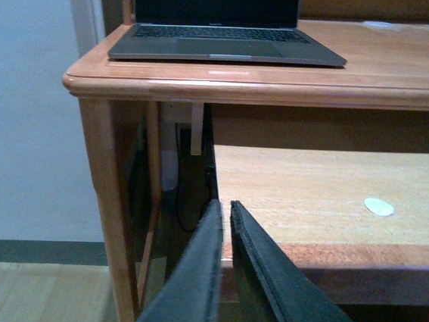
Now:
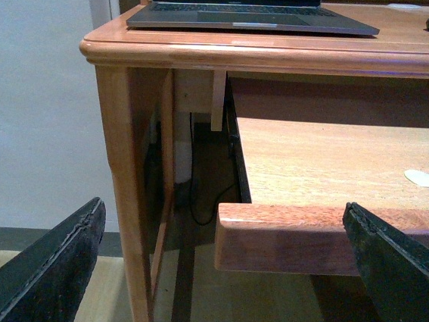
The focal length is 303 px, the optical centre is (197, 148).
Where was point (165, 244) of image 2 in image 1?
[152, 252]
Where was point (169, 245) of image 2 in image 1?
[157, 253]
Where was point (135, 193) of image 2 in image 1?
[120, 213]
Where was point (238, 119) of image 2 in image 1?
[215, 147]
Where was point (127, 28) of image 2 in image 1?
[109, 59]
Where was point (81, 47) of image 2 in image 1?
[64, 81]
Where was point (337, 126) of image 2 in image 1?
[308, 152]
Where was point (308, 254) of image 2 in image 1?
hidden
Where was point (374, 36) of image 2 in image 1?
[343, 66]
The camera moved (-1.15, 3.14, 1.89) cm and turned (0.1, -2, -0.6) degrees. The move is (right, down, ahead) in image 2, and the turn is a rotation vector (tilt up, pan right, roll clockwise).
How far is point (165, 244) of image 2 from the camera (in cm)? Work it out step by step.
Match in image 1: (152, 252)
Lens distortion: small
Corrected for the turn = (152, 252) rotated by (-0.1, 2, 0.6) degrees = (162, 252)
Shift in y = 252 - 244 = 8 px, too small to triangulate
Estimated depth ≈ 98.2 cm
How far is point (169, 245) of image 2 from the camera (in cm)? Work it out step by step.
Match in image 1: (157, 253)
Lens distortion: small
Corrected for the turn = (157, 253) rotated by (-0.1, 2, 0.6) degrees = (167, 253)
Shift in y = 253 - 245 = 8 px, too small to triangulate
Estimated depth ≈ 99.3 cm
